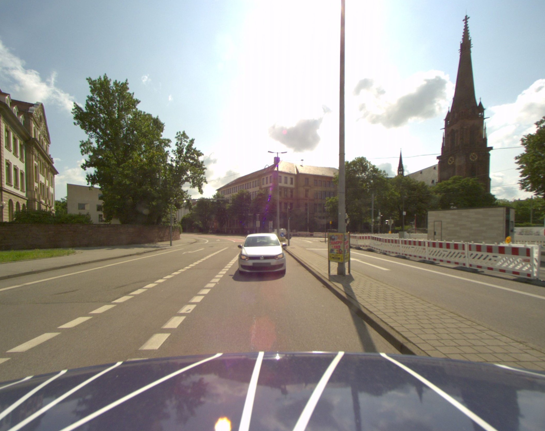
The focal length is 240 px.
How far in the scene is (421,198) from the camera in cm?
6391

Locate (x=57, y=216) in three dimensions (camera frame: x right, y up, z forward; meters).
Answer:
(-19.66, -0.07, 20.68)

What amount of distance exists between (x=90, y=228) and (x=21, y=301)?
19.8 meters

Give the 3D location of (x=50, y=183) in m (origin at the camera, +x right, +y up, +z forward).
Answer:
(-49.45, 7.12, 51.08)

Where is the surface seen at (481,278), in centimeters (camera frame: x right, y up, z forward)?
(726, -223, 845)

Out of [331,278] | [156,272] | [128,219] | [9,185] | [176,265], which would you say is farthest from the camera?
[9,185]

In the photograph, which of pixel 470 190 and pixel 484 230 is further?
pixel 470 190

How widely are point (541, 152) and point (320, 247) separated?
48.9m

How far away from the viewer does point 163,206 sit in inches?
1155

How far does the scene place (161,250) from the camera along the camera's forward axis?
2080 cm

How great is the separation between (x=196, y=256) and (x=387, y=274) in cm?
1148

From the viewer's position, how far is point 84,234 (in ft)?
70.8

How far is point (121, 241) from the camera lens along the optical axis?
81.9 ft

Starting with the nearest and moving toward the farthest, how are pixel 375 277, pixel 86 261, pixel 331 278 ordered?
1. pixel 331 278
2. pixel 375 277
3. pixel 86 261

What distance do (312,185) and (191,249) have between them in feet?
204

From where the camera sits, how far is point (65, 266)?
11105 millimetres

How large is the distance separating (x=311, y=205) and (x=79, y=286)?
243 ft

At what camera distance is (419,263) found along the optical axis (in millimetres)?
11758

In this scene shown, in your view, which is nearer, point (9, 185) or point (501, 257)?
point (501, 257)

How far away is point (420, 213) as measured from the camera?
60284 millimetres

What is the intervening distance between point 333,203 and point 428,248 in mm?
53650

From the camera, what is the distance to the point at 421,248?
12.0 metres

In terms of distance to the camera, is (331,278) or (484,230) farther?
(484,230)
